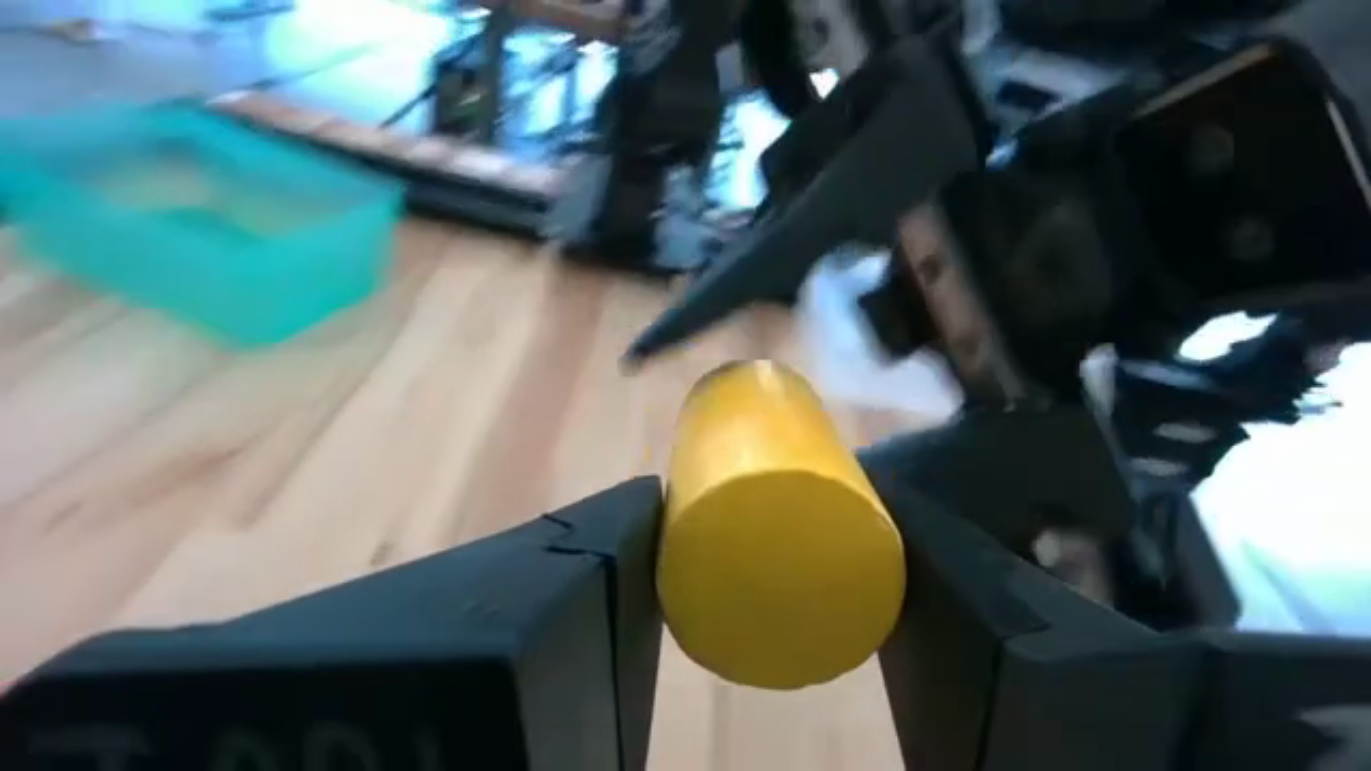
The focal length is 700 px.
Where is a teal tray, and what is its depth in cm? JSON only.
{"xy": [264, 247], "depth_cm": 34.1}
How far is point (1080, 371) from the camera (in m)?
0.159
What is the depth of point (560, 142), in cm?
259.8
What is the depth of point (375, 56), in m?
3.435
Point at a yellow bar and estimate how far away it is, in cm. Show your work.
Location: (782, 553)
Endpoints: (666, 513), (898, 538)
Size in the image = sqrt((898 - 666)^2 + (538 - 513)^2) = 233 px
True size: about 2.8 cm
Depth = focal length * true size / size in the image = 700 * 2.8 / 233 = 8.4 cm
